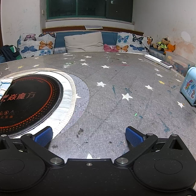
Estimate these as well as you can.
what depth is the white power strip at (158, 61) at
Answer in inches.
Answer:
18.1 in.
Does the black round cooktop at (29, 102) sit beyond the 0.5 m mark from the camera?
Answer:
No.
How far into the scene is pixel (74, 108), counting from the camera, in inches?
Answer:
7.3 in.
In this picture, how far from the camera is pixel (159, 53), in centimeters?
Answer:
146.2 cm.
